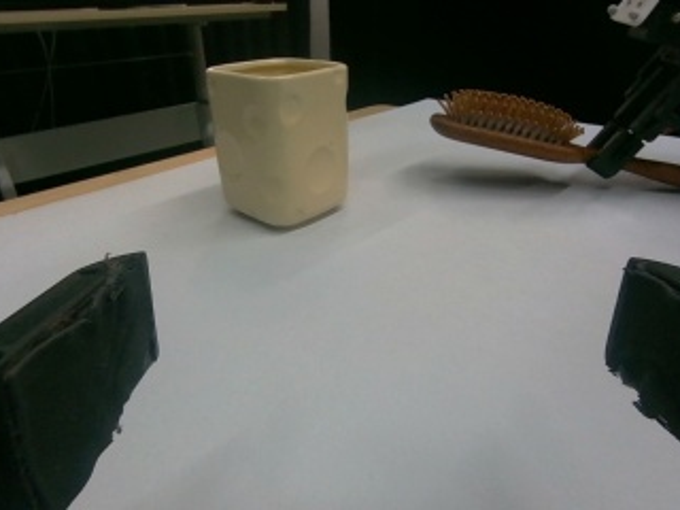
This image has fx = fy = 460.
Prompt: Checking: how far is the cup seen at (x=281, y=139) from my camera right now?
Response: 30.8 centimetres.

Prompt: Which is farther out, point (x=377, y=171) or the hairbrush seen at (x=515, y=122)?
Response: Point (x=377, y=171).

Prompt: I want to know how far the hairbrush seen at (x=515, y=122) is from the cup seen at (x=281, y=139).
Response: 20.7 centimetres.

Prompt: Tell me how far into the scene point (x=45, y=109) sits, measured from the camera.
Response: 158.3 centimetres.

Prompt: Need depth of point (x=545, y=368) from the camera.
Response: 21.9 centimetres.

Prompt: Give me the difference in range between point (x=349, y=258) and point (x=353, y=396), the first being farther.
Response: 10.7 centimetres.

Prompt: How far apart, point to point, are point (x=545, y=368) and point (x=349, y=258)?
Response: 14.1 centimetres.

